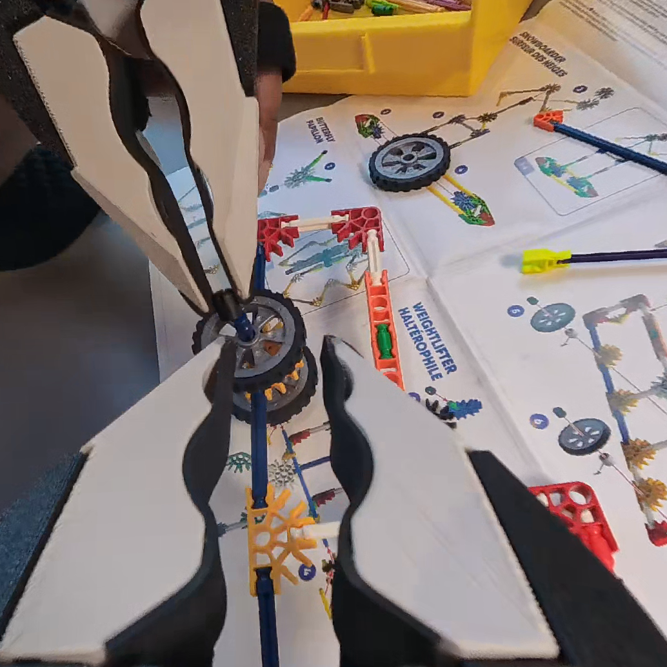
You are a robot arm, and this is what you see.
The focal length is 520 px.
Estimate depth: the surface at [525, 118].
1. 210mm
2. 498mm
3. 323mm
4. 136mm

3.

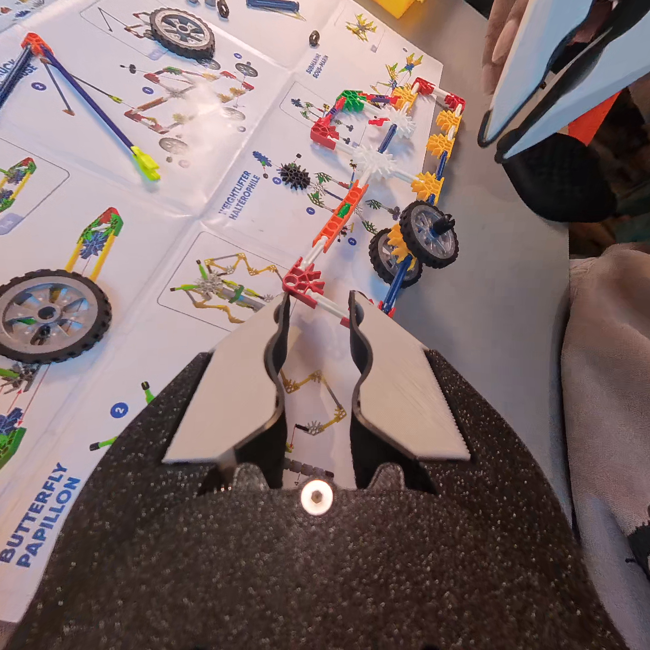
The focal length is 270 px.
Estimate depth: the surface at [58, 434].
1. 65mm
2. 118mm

2.

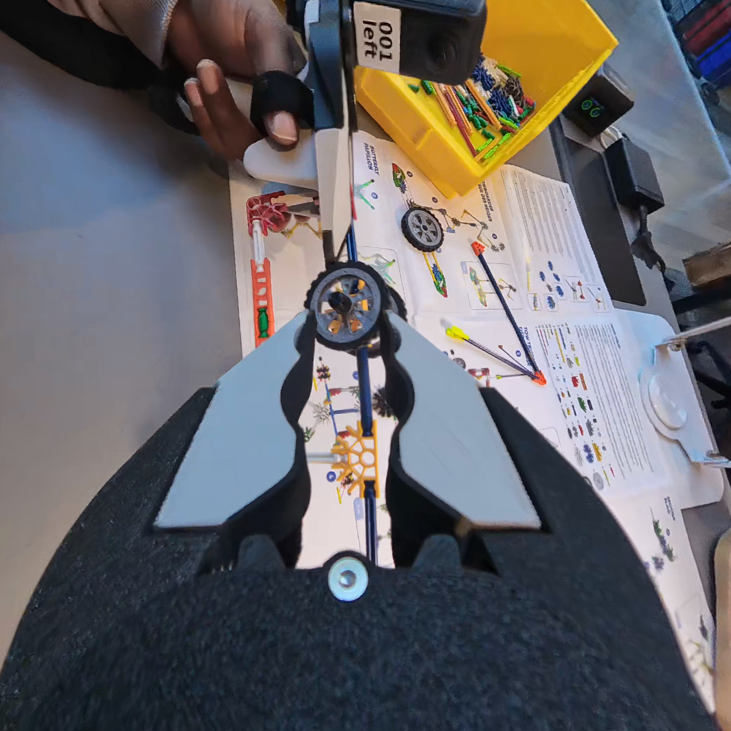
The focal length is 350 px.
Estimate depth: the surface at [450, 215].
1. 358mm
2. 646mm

1.

